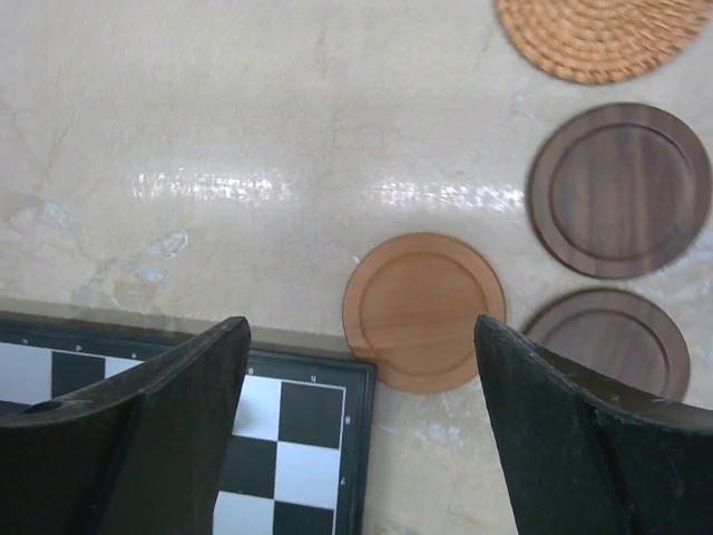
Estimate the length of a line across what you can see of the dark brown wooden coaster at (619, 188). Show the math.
Physical size ≈ 8.8 cm
Edge pixels: (619, 104), (619, 278)
Apparent size = 278 - 104 = 174 px
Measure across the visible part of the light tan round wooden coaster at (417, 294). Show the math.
Physical size ≈ 8.8 cm
Edge pixels: (385, 381), (457, 240)
Apparent size = √((457 - 385)² + (381 - 240)²) = 158 px
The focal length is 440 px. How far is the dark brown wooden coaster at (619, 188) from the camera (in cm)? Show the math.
Depth = focal length × physical size / apparent size = 440 × 8.8 / 174 = 22.3 cm
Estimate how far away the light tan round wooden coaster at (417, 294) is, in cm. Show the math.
Depth = focal length × physical size / apparent size = 440 × 8.8 / 158 = 24.5 cm
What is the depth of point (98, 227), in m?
0.269
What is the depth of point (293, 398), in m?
0.241
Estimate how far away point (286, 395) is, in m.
0.242
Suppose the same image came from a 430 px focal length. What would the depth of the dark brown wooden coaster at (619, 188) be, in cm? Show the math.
Depth = focal length × physical size / apparent size = 430 × 8.8 / 174 = 21.7 cm
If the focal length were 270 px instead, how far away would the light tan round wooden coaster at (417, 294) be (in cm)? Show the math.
Depth = focal length × physical size / apparent size = 270 × 8.8 / 158 = 15.0 cm
